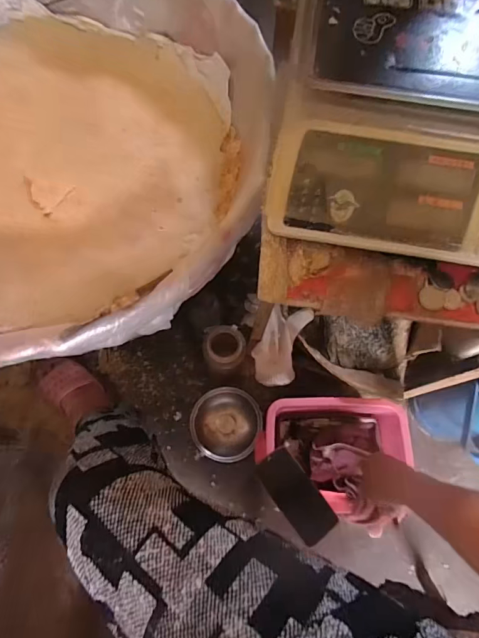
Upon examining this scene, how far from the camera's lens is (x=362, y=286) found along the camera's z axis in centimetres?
38.9

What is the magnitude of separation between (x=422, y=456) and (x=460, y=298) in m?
0.641

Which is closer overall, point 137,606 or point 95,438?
point 137,606

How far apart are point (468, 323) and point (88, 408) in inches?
29.67

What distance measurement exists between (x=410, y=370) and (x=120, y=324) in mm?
747

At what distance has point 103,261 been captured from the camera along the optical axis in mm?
675

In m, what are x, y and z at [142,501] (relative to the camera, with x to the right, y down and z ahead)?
(-0.099, 0.186, 0.412)

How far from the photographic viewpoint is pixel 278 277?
1.348ft

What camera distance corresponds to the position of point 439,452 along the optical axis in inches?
34.97

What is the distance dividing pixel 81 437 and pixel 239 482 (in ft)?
1.458

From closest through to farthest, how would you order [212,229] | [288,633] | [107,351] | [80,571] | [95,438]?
[288,633]
[80,571]
[95,438]
[212,229]
[107,351]

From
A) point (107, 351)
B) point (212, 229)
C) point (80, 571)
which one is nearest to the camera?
point (80, 571)

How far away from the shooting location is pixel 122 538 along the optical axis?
0.389 metres

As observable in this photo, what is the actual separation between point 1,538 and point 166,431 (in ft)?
1.240

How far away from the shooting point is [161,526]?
0.396 meters

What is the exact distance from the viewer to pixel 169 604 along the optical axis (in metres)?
0.359

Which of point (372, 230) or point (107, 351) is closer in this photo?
point (372, 230)

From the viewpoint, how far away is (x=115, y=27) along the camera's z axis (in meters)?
0.835

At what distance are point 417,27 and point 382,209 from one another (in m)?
0.168

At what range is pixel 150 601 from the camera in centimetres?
36.6

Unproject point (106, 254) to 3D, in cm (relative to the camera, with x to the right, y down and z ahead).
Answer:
(-22.1, -10.7, 67.8)

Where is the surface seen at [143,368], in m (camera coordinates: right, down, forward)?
(-0.221, 0.115, 0.937)

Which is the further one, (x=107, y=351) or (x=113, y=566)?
(x=107, y=351)
